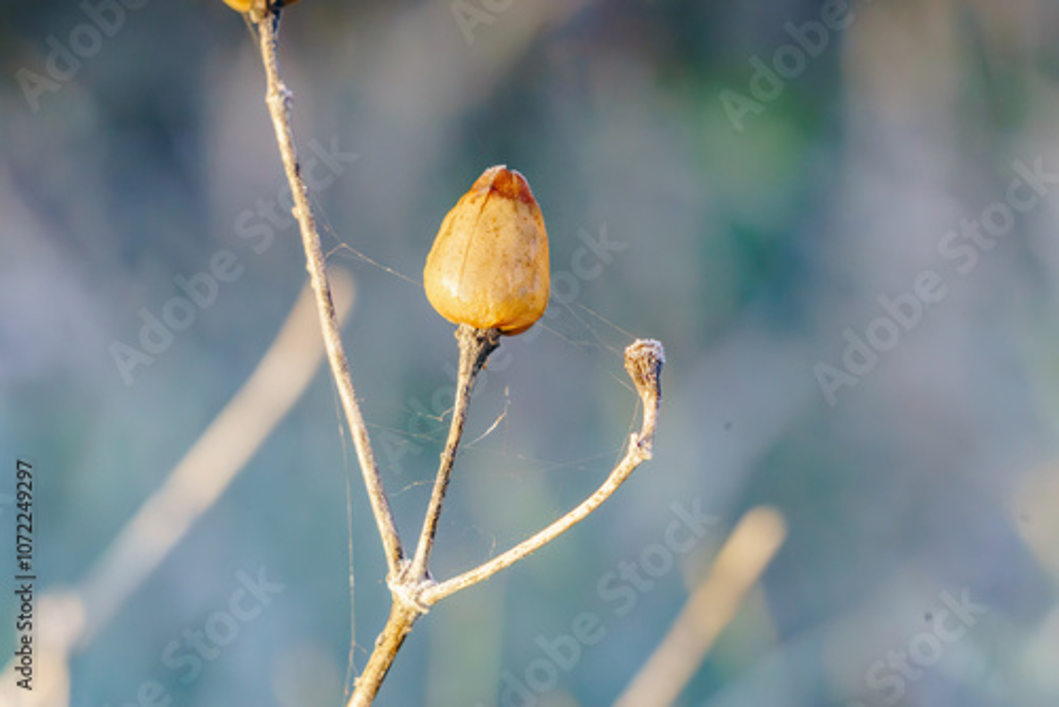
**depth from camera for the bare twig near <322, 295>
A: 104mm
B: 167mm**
A

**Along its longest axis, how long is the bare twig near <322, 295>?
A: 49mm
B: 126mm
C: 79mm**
A

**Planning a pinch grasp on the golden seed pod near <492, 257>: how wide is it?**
11mm.

